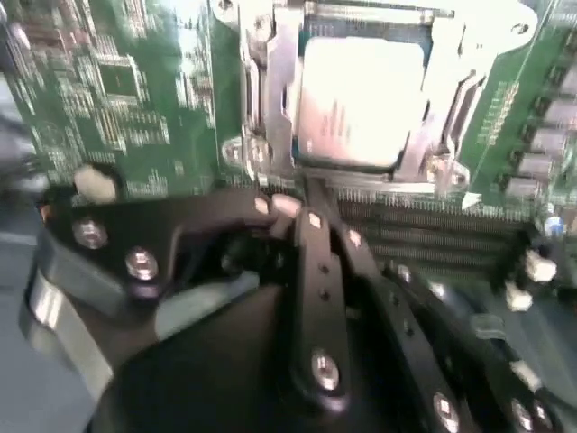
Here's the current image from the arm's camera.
Jaw opening for the cpu in inches?

1.8

